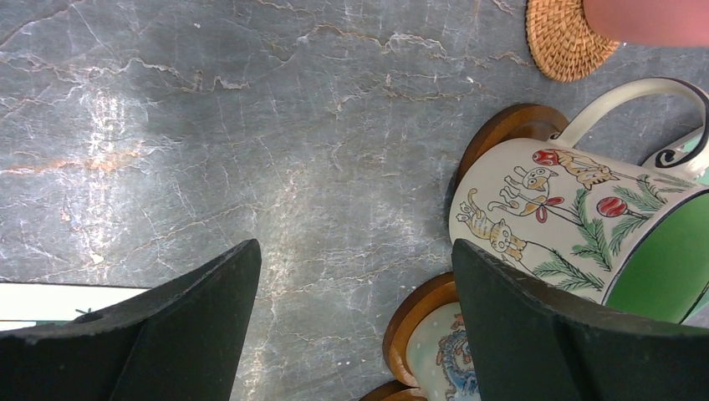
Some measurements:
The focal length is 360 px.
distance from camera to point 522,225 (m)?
approximately 0.196 m
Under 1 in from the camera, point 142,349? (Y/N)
N
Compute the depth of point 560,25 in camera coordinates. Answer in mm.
approximately 238 mm
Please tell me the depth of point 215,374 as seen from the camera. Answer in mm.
approximately 101 mm
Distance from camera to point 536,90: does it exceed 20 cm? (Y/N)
Y
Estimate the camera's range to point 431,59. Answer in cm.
approximately 21.4 cm
